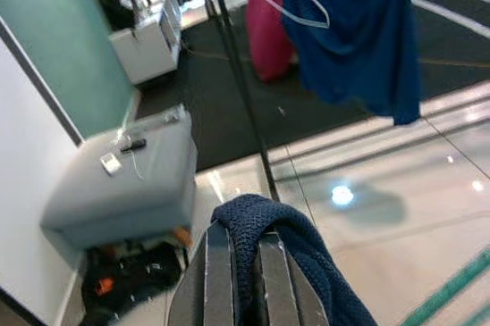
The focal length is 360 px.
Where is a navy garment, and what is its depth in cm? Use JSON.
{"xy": [361, 58], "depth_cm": 102.9}
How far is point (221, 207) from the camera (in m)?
0.103
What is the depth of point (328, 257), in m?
0.111
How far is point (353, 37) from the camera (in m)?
1.014
